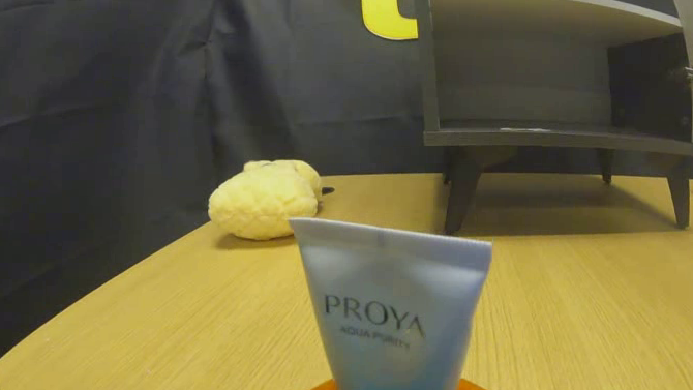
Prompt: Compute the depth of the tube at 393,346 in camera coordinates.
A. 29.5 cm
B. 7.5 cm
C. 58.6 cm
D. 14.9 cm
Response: B

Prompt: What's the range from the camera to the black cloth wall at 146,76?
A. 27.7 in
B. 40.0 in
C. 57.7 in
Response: A

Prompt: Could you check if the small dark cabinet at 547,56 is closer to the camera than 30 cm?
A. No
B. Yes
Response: A

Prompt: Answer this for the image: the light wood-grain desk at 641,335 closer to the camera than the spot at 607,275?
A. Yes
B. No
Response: A

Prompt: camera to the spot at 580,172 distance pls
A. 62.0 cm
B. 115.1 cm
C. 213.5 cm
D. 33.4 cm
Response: A

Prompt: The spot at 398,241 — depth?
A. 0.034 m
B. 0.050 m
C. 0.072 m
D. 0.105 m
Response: C

